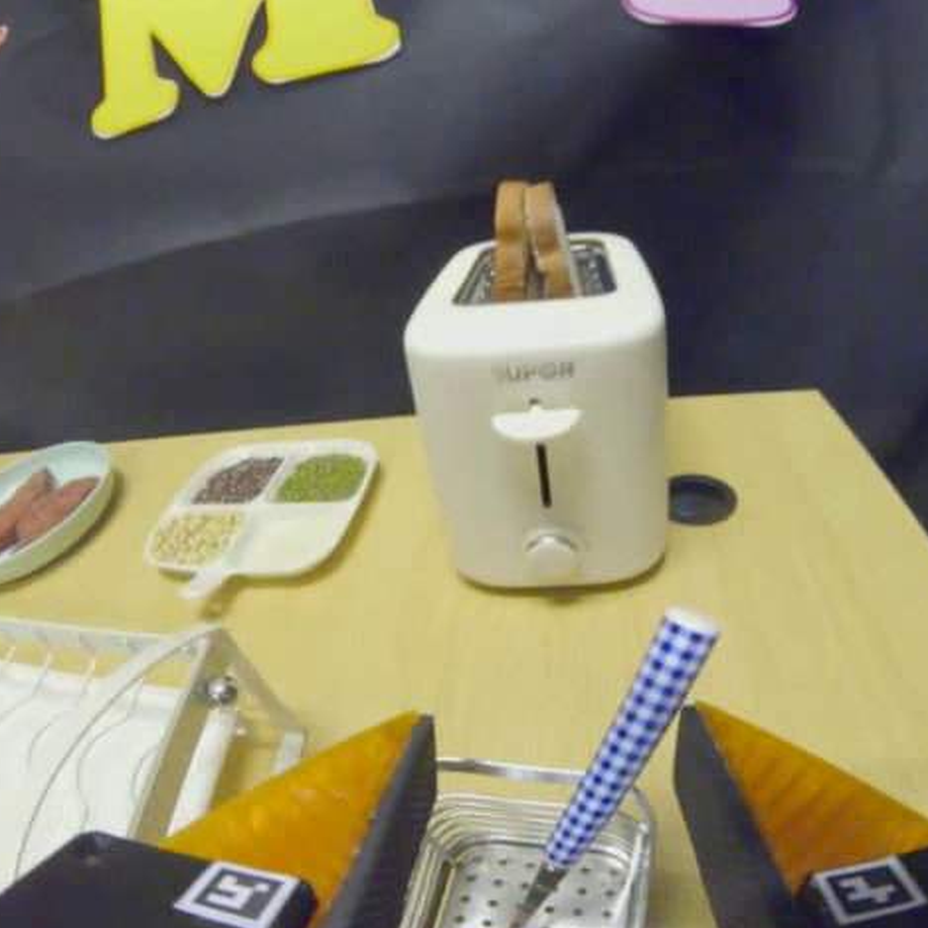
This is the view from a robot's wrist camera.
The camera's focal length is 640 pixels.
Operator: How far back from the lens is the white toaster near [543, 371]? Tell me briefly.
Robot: Relative to the camera, the white toaster near [543, 371] sits at a depth of 26.0 cm.
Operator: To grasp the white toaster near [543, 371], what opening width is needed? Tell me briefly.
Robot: A gripper closing on the white toaster near [543, 371] needs an opening of about 11.1 cm.
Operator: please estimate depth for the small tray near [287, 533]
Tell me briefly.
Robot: From the lens, the small tray near [287, 533] is about 39.0 cm away.
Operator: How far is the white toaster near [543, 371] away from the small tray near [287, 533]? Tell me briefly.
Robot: Going straight from the white toaster near [543, 371] to the small tray near [287, 533] covers 23.3 cm.
